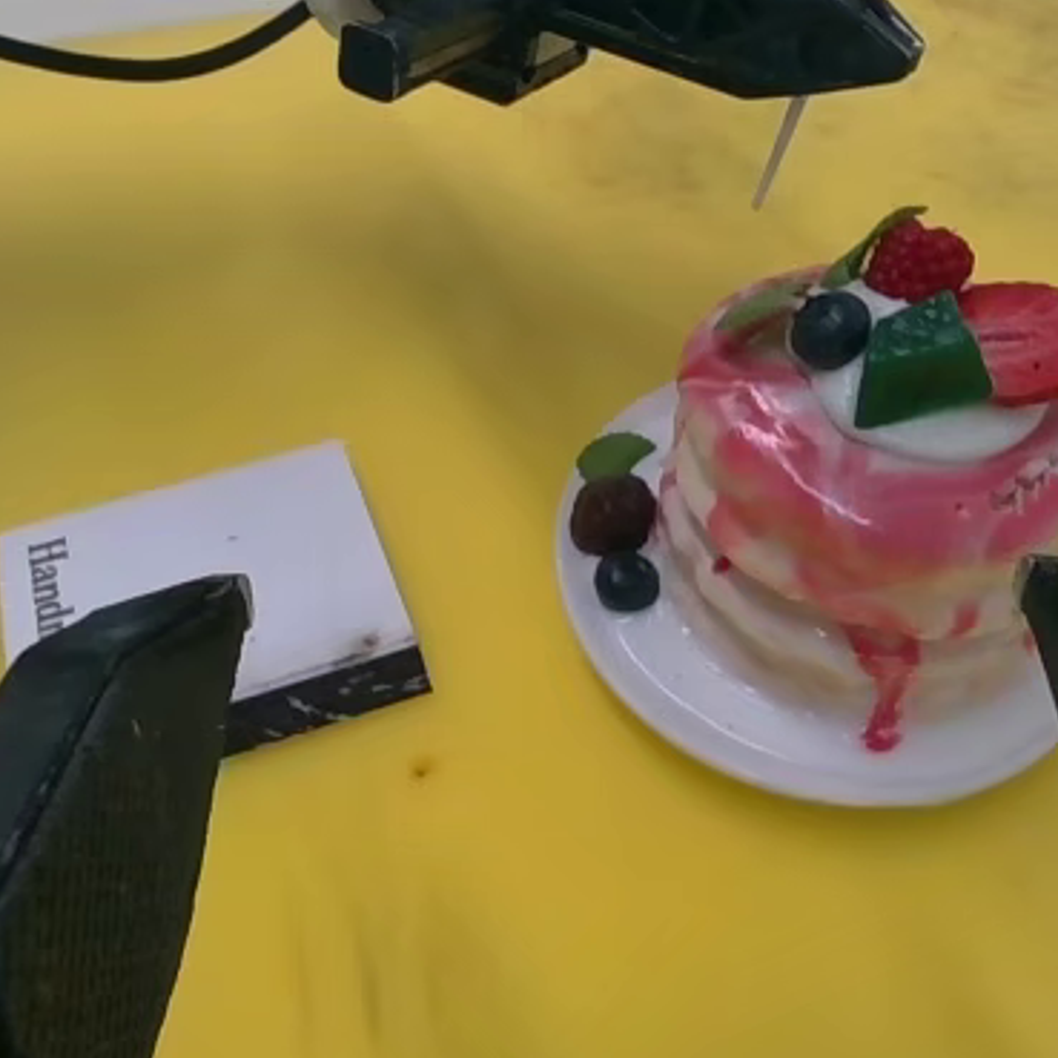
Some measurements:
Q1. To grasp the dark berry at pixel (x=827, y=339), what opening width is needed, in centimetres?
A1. Around 1.4 centimetres across.

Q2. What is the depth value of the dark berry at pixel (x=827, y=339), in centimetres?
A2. Roughly 20.4 centimetres.

